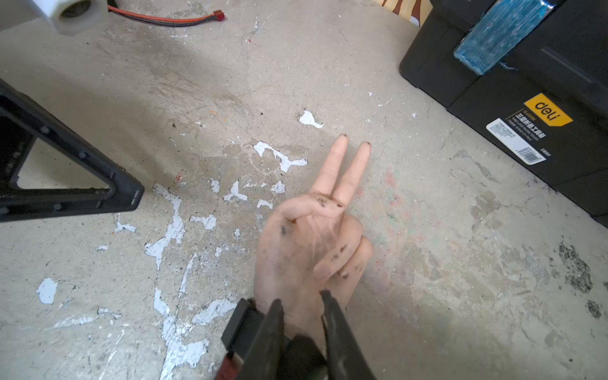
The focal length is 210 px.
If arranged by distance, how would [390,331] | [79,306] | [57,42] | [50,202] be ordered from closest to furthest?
1. [50,202]
2. [79,306]
3. [390,331]
4. [57,42]

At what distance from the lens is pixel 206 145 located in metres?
0.23

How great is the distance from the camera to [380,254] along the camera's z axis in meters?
0.23

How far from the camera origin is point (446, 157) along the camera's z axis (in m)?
0.30

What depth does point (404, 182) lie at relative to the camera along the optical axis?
268 mm

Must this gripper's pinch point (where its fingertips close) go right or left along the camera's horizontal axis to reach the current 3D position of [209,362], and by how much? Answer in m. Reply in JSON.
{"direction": "left", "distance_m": 0.073}

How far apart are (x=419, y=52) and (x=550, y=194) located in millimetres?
280

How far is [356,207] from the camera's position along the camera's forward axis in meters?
0.24

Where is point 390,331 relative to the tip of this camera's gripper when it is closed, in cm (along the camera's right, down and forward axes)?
(8.2, 7.3, 10.5)

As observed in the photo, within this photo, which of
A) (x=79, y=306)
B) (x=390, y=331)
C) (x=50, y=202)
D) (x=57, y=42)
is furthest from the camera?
(x=57, y=42)

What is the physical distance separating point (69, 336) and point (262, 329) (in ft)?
0.59

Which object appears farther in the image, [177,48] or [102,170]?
[177,48]

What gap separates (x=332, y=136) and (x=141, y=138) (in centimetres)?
20.9

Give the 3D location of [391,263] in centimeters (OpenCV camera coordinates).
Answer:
(9.3, 7.2, 22.4)

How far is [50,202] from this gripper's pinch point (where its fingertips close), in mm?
129

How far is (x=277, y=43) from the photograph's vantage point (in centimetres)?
31.2

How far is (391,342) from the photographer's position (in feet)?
0.64

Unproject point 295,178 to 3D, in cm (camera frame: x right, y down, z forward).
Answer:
(-0.8, -1.1, 23.7)

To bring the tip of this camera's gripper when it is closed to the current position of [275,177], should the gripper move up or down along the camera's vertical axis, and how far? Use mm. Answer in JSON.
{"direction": "up", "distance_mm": 62}

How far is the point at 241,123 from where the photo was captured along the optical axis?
9.78 inches

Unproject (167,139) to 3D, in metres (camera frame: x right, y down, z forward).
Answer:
(-0.142, -0.048, 0.222)

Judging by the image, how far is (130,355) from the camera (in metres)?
0.16

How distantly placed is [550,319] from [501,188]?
0.495 ft

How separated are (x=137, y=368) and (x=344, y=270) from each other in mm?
164

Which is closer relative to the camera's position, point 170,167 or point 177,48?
point 170,167

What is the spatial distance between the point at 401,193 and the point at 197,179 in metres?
0.23

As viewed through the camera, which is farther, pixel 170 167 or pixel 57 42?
pixel 57 42
